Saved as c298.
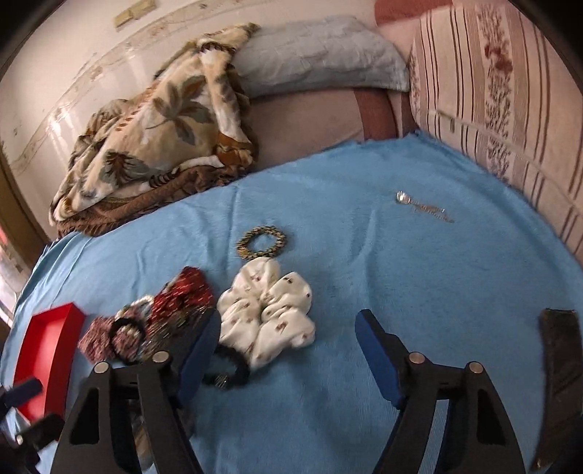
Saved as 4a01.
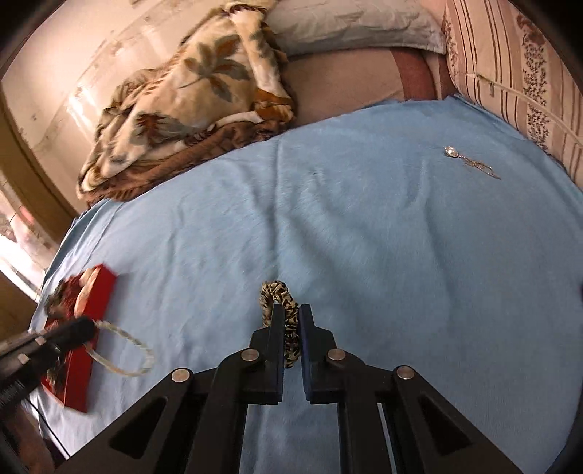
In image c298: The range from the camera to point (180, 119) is 35 centimeters.
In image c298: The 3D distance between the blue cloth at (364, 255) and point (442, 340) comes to 12 centimeters.
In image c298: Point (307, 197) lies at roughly 33 centimeters from the camera.
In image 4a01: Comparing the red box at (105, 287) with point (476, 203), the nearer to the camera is point (476, 203).
